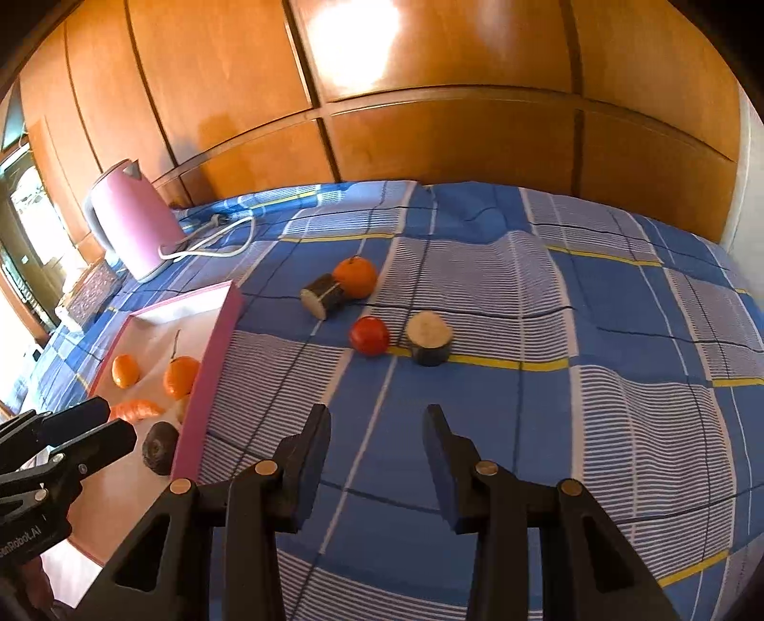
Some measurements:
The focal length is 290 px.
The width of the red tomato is 30 millimetres.
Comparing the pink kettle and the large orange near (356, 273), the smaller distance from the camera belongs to the large orange.
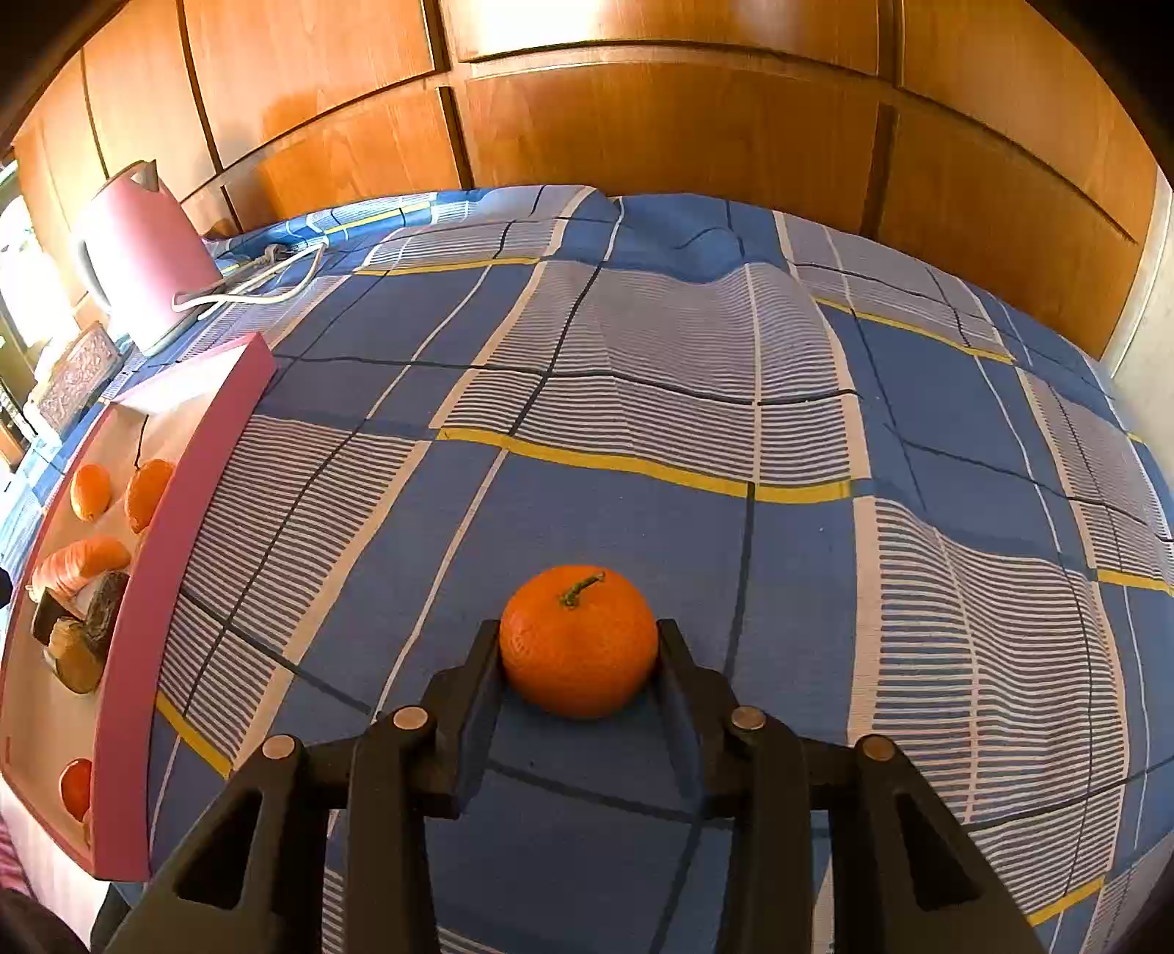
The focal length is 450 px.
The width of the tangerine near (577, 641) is 39 millimetres.
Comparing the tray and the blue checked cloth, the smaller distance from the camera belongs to the blue checked cloth.
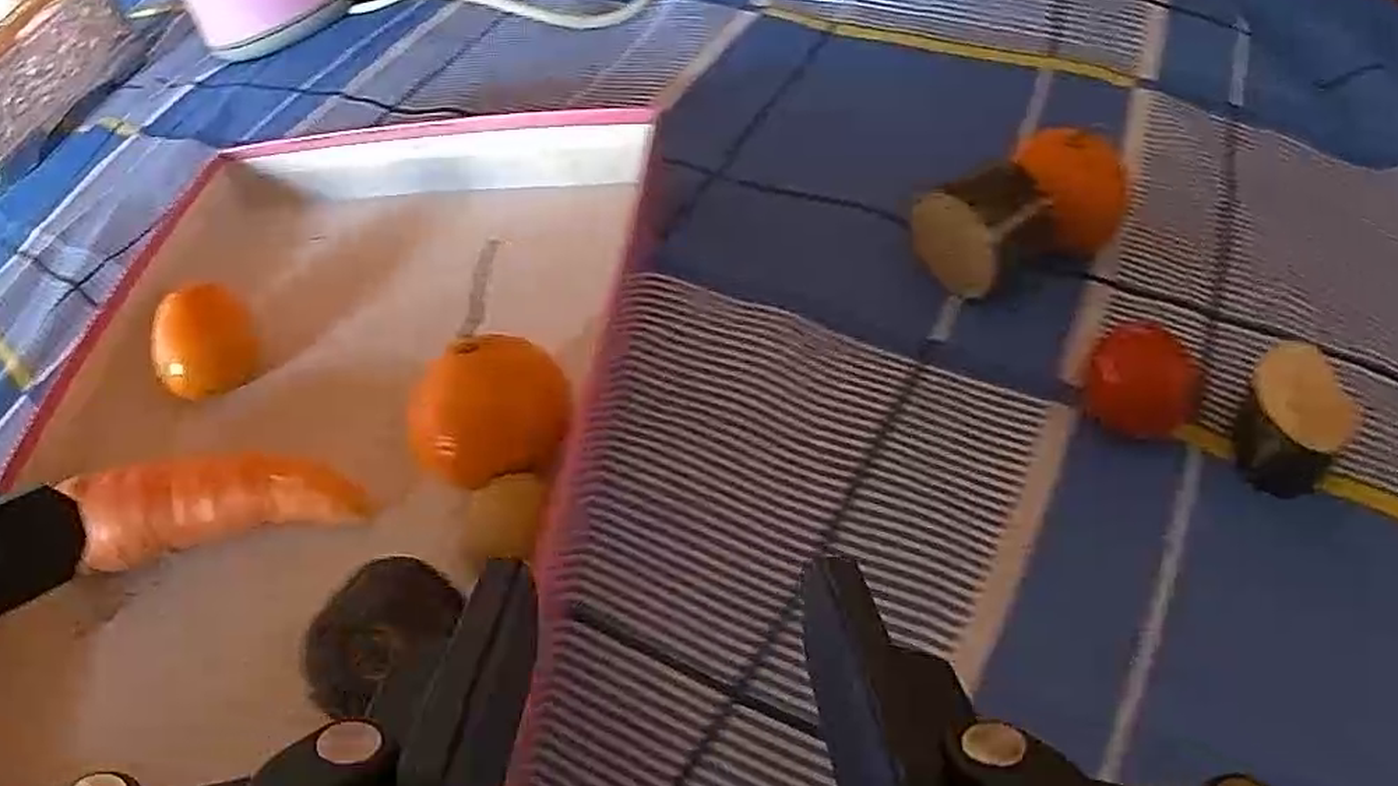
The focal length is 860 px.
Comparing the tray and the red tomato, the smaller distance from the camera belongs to the red tomato.
